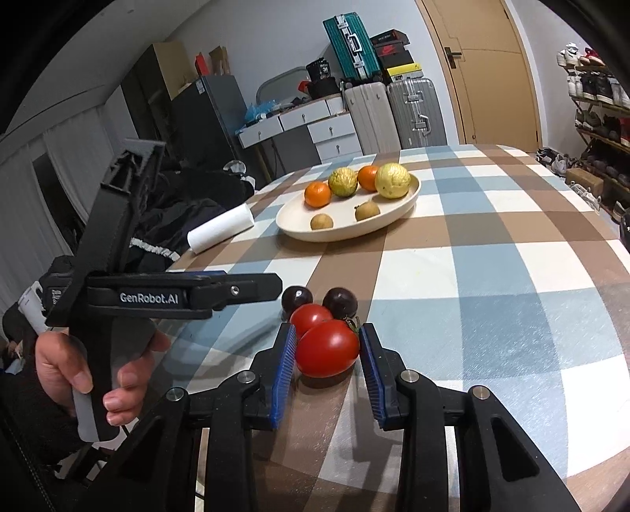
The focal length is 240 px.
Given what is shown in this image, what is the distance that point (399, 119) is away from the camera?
171.2cm

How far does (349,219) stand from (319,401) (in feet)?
0.775

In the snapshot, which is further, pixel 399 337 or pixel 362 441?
pixel 399 337

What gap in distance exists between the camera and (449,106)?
1.869 metres

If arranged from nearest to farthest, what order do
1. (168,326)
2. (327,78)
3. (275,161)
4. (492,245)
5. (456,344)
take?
(456,344) → (492,245) → (168,326) → (327,78) → (275,161)

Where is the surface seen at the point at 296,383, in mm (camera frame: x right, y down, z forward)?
(-20, 74, 149)

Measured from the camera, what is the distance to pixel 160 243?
2.215 feet

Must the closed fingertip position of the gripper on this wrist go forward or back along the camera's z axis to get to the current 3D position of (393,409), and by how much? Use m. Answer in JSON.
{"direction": "back", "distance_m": 0.064}

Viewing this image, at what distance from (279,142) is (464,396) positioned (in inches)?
109.46

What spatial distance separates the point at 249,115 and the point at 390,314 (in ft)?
8.350

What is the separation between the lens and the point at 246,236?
400 millimetres

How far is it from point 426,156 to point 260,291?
20.26 inches

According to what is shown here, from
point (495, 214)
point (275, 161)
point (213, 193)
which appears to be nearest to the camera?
point (495, 214)

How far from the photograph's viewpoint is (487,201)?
9.82 inches

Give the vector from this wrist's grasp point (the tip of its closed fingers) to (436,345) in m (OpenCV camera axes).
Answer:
(0.069, 0.010, 0.008)

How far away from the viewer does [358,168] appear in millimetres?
537

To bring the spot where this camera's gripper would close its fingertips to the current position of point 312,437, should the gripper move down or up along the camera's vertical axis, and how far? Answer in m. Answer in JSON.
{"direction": "down", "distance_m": 0.058}

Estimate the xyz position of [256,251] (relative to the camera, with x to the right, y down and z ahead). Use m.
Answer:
(-0.098, -0.029, 0.334)

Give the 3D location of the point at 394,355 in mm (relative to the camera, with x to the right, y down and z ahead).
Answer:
(28, 34, 92)

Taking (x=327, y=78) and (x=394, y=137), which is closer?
(x=327, y=78)

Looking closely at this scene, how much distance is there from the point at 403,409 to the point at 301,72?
2.700m

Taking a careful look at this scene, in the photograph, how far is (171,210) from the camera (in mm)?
698

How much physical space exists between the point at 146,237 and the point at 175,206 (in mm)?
149

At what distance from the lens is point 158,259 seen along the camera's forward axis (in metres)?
0.654

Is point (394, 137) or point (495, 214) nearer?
point (495, 214)

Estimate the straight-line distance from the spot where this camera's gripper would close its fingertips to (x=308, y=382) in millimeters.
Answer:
41

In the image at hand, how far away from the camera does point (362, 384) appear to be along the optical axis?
0.134 metres
